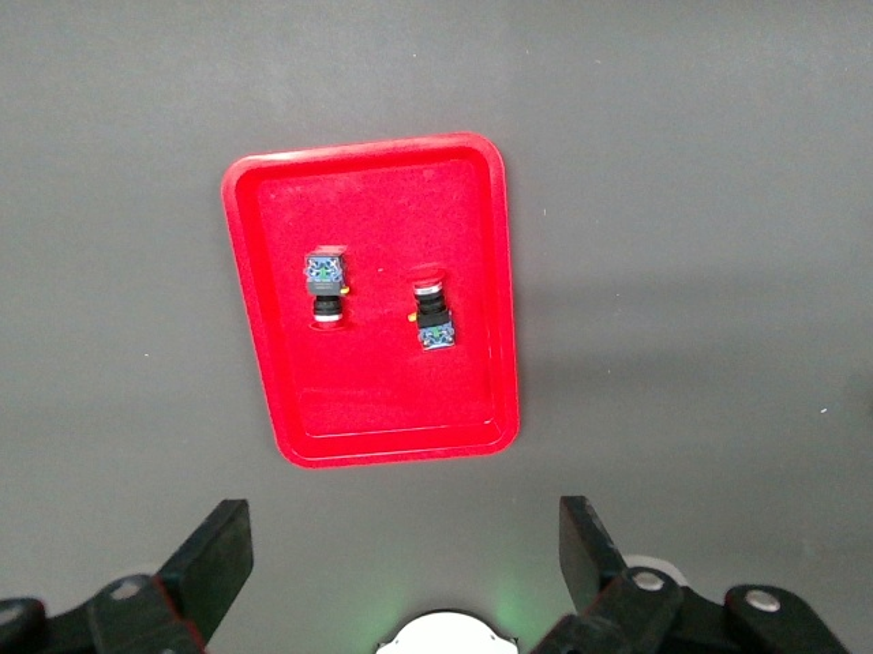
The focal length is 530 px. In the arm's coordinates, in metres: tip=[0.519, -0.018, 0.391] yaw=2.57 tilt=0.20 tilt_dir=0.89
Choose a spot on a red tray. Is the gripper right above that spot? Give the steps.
Red tray: pixel (383, 395)
Spot straight below the gripper: (437, 289)
Gap right in the picture ≈ -0.063 m
Gap up in the picture ≈ -0.126 m
Picture right, in the arm's axes = (cos(yaw), sin(yaw)) = (cos(2.57), sin(2.57)) = (-0.841, 0.541)
Picture up, in the arm's axes = (-sin(yaw), cos(yaw)) = (-0.541, -0.841)
Move = gap right · picture right + gap up · picture up = -0.063 · (-0.841, 0.541) + (-0.126) · (-0.541, -0.841) = (0.121, 0.072) m
Goal = tip + move = (0.519, -0.018) + (0.121, 0.072) = (0.640, 0.054) m
Length of the move = √(0.121² + 0.072²) = 0.141 m
Lined up (within 0.02 m)? 0.141 ≥ 0.02, so no
